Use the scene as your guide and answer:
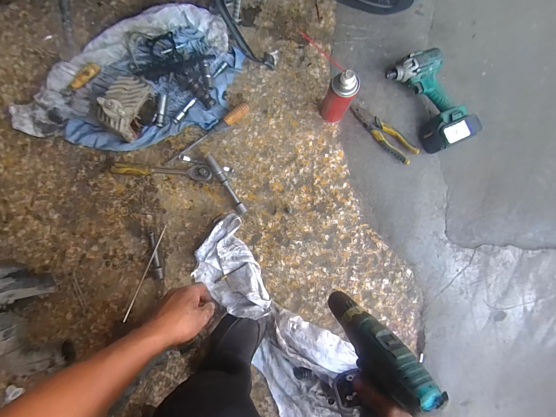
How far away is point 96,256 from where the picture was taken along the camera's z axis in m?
0.669

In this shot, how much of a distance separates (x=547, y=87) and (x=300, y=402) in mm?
1029

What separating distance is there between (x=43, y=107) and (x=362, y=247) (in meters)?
0.841

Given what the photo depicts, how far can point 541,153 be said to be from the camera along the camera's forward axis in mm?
720

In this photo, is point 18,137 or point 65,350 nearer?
point 65,350

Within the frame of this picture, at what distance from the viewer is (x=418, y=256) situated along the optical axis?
67.0cm

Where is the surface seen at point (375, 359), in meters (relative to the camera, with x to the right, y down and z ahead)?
(0.124, 0.192, 0.348)

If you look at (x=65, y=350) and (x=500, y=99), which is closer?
(x=65, y=350)

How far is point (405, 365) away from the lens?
0.319 meters

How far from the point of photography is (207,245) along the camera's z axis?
0.630m

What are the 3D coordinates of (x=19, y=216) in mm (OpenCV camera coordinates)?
(-632, 21, 669)

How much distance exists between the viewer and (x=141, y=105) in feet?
1.993

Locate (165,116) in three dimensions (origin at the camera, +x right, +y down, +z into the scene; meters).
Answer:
(-0.283, -0.230, 0.685)

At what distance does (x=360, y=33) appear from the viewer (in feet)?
2.311

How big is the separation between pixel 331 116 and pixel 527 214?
0.590m

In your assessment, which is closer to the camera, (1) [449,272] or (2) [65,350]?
(2) [65,350]

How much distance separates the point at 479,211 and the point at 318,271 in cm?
44.6

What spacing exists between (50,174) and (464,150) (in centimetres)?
104.6

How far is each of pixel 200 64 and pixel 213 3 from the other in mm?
159

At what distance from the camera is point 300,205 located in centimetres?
68.0

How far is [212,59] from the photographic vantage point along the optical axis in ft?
2.226
